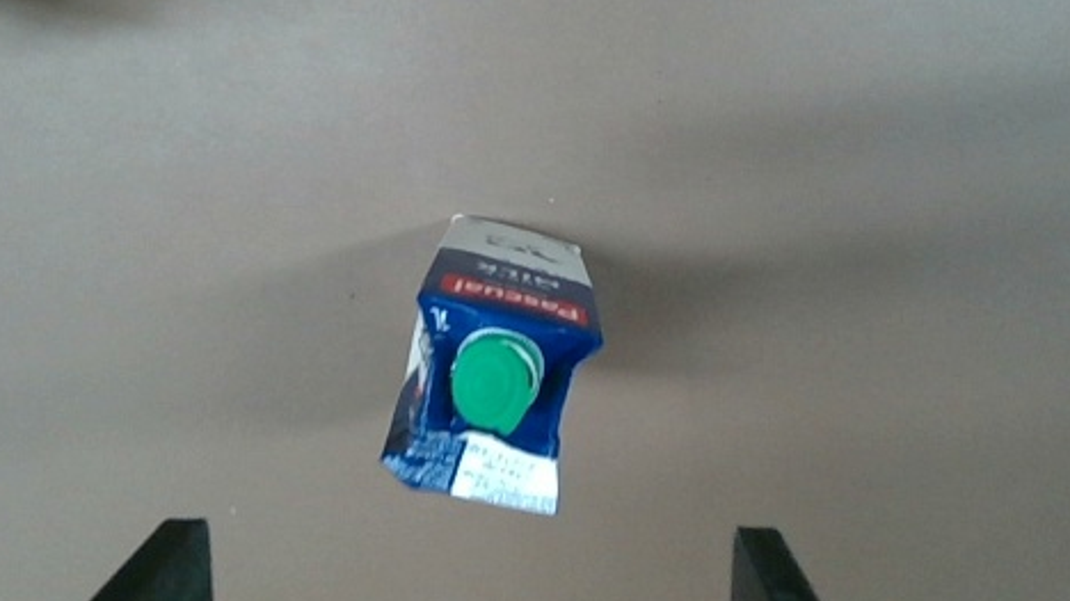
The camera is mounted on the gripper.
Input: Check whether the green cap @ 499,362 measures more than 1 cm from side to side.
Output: Yep
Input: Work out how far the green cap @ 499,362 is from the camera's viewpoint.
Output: Close to 314 mm.
